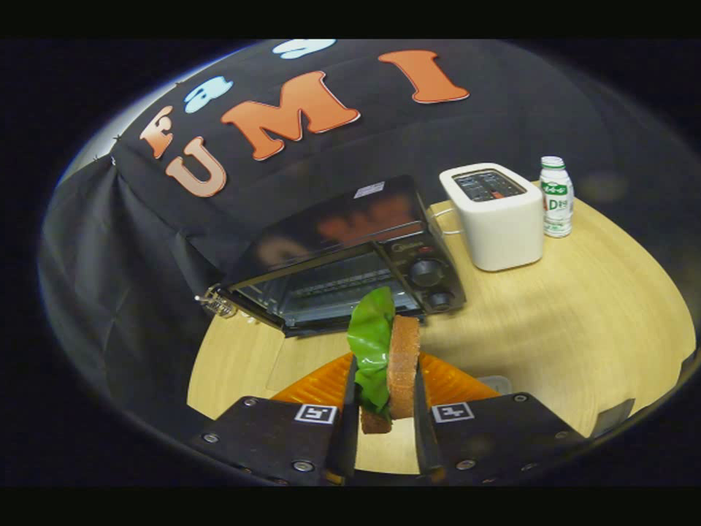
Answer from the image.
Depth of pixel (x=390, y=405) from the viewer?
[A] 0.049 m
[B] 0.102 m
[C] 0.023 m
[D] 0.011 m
[B] 0.102 m

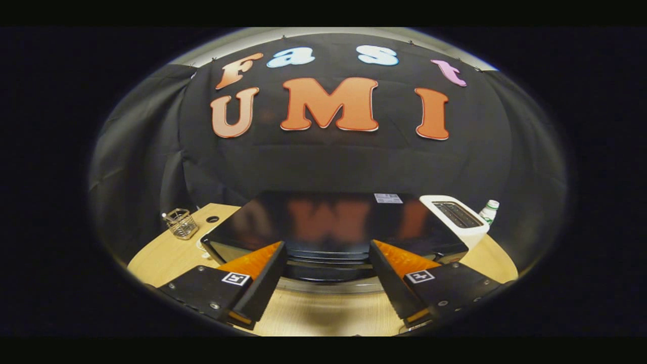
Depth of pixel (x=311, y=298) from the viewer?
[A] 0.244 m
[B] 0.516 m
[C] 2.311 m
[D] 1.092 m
[A] 0.244 m

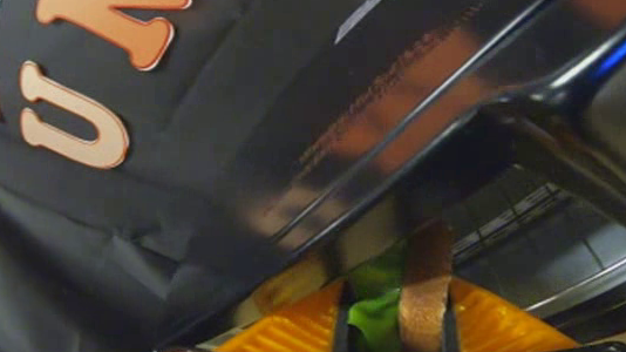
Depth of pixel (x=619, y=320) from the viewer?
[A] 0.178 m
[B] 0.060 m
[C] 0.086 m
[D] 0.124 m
[D] 0.124 m

